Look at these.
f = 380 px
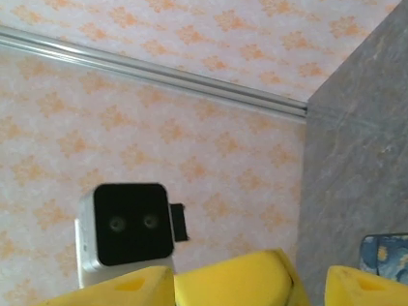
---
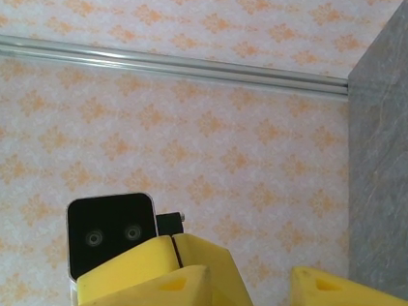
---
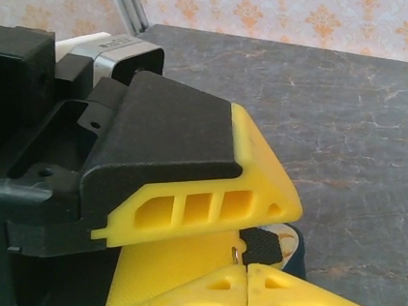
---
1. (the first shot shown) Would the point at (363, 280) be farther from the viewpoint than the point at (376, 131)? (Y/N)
N
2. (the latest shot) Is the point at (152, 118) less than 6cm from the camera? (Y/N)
N
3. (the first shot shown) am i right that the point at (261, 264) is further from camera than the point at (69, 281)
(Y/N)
N
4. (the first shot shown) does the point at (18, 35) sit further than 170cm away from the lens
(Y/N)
N
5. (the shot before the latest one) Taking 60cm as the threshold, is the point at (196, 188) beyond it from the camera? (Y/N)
Y
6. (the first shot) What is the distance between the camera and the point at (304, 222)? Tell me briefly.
69.4cm, roughly.
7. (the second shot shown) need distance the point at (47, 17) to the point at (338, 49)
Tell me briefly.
Close to 56.5cm.
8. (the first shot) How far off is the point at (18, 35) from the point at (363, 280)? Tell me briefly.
About 88.1cm apart.
